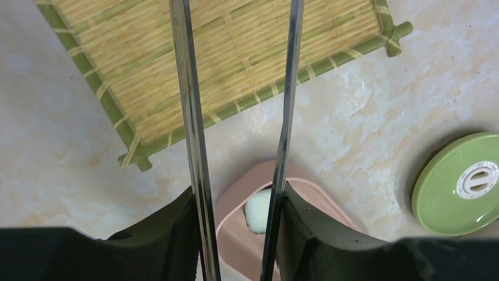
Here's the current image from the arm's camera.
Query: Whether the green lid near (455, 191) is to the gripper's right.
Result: Yes
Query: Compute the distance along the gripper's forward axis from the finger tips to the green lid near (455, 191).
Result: 60 mm
